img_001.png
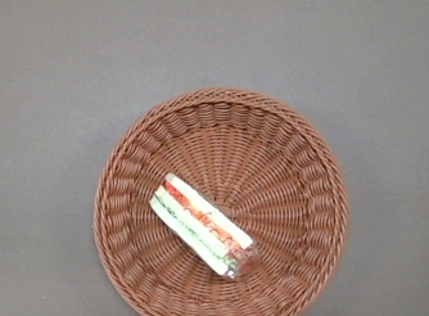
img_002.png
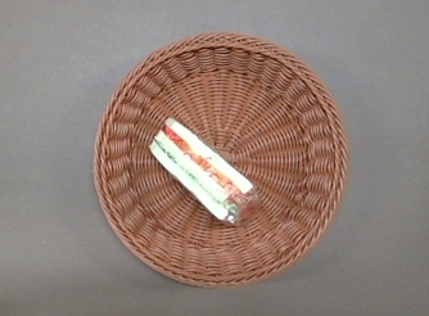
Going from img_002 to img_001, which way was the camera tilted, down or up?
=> up
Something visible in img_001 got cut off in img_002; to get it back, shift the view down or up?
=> up
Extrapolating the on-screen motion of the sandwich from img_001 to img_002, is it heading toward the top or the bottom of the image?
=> the top
